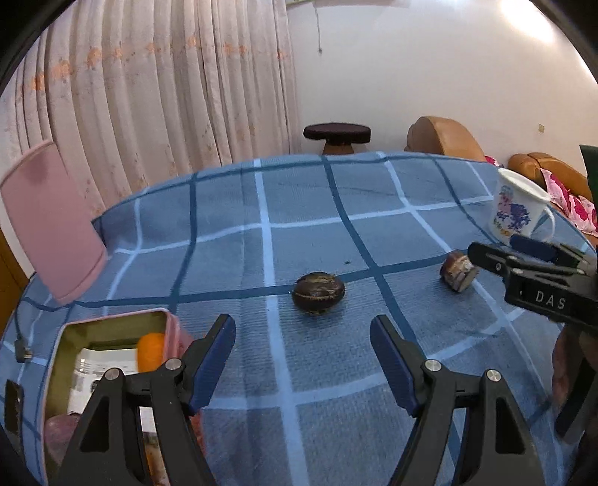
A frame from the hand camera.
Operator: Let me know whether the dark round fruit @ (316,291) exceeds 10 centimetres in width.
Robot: No
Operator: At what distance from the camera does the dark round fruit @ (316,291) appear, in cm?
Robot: Approximately 17.9 centimetres
